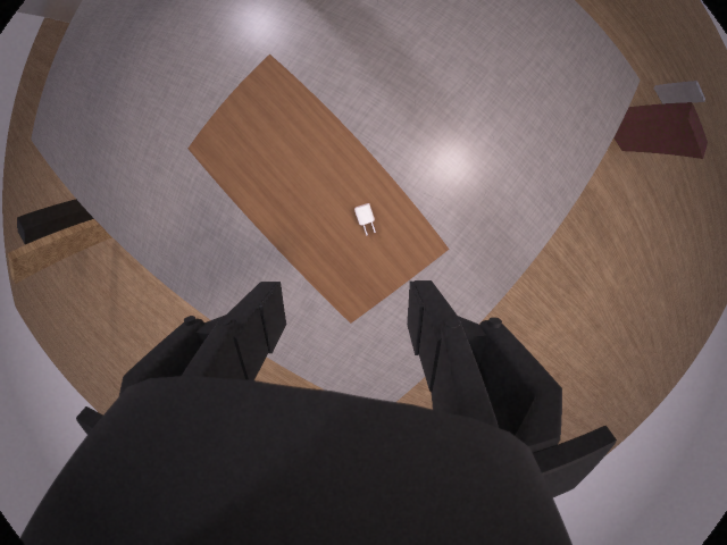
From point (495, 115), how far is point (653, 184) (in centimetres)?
172.1

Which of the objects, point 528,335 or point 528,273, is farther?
point 528,335

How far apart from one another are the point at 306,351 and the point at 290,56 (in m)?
0.530

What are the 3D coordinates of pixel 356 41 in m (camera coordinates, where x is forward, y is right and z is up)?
(0.306, -0.011, 0.352)

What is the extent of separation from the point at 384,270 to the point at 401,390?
27.6 cm

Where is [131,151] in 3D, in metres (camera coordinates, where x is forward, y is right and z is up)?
(0.370, -0.478, 0.249)

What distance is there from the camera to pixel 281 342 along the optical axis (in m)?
0.505

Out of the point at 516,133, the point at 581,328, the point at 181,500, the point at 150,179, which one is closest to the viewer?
the point at 181,500

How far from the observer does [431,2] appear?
0.269 m

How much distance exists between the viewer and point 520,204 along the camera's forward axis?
38.6cm

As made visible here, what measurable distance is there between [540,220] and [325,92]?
408mm

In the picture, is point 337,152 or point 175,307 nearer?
point 337,152

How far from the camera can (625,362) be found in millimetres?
1391

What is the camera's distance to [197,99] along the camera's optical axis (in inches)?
13.39

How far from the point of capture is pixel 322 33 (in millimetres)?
301

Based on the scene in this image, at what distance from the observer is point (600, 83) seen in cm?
27.9

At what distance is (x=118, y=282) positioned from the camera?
132.6 cm
